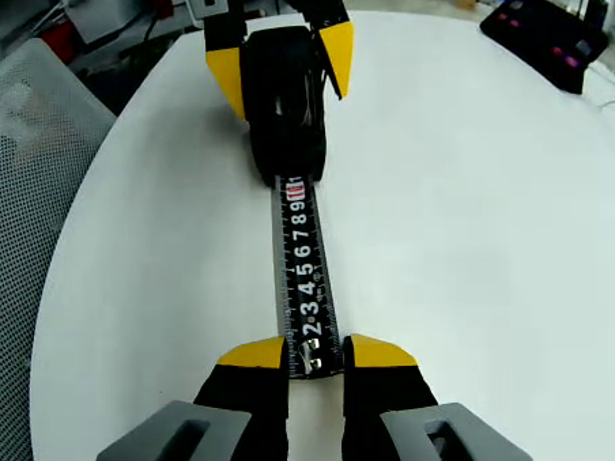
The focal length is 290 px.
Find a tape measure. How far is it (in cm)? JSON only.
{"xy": [306, 310], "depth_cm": 12.2}
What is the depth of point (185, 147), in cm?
21.7
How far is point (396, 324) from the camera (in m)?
0.127
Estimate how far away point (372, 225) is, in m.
0.163
